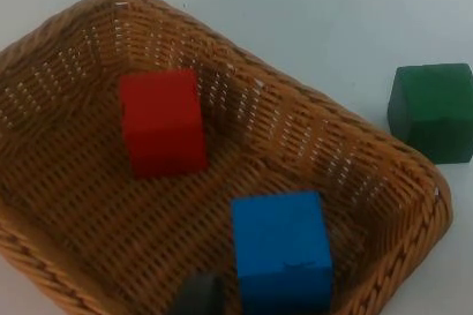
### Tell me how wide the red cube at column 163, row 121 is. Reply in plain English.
I'd put it at 51 millimetres.

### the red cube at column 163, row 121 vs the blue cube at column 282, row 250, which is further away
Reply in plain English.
The red cube, I'd say.

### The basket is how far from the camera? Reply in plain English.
Its depth is about 469 millimetres.

